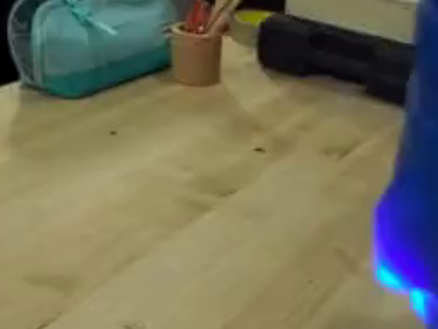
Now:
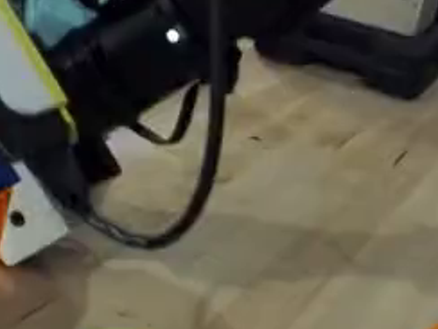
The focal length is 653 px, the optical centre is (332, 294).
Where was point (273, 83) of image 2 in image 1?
[276, 95]
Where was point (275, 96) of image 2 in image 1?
[278, 107]
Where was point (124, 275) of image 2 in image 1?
[132, 289]
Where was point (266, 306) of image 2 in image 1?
[272, 316]
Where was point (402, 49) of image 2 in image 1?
[404, 58]
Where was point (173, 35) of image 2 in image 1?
moved
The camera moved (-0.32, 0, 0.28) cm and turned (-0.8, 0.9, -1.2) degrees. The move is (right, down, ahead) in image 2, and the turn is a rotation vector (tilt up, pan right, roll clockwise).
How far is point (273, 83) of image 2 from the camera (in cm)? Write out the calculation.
Match in image 1: (276, 95)
Lens distortion: small
Without the rotation = (276, 95) rotated by (0.8, -0.9, 1.2) degrees = (270, 83)
Shift in x = 270 - 273 = -3 px, too small to triangulate
Estimated depth ≈ 83.8 cm
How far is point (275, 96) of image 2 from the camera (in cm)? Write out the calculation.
Match in image 1: (278, 107)
Lens distortion: small
Without the rotation = (278, 107) rotated by (0.8, -0.9, 1.2) degrees = (271, 96)
Shift in x = 271 - 275 = -4 px, too small to triangulate
Estimated depth ≈ 80.6 cm
